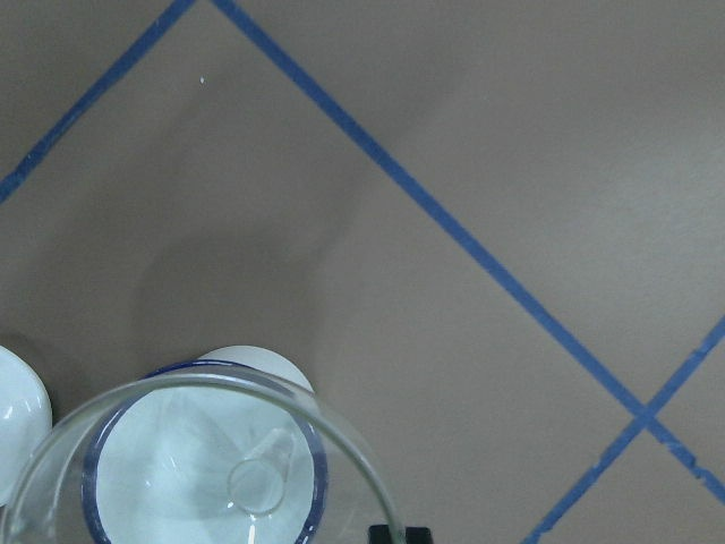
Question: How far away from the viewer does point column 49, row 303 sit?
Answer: About 32.1 centimeters

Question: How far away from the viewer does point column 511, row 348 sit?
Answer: About 33.8 centimeters

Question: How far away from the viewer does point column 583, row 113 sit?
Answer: About 33.9 centimeters

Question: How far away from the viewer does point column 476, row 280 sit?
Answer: About 33.6 centimeters

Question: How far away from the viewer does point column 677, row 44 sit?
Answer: About 34.6 centimeters

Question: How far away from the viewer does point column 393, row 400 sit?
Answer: About 33.4 centimeters

